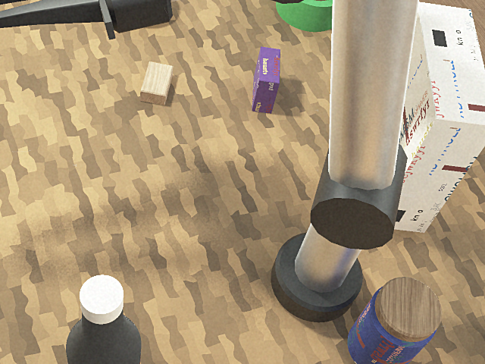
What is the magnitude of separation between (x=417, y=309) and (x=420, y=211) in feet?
0.577

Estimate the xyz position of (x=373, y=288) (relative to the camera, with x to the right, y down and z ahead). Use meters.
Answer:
(0.149, 0.121, 0.781)

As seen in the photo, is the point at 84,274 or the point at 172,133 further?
the point at 172,133

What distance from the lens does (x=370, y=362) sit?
697 mm

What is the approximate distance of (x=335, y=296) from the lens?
2.392 feet

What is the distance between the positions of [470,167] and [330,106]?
1.430ft

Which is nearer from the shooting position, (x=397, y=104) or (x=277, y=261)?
(x=397, y=104)

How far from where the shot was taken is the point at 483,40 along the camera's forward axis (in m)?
2.490

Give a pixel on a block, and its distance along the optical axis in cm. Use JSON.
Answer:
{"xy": [156, 83], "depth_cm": 88.5}

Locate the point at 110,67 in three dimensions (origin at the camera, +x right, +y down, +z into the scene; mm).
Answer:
(-177, -154, 918)

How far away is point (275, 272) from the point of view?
0.741 m

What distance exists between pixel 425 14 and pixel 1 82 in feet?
1.727

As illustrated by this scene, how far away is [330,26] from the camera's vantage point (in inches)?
40.20

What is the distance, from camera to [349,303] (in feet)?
2.397

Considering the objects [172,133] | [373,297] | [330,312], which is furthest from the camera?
[172,133]

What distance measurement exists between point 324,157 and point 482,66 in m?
0.236

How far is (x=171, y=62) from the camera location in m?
0.939

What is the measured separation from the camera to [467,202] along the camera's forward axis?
873 millimetres
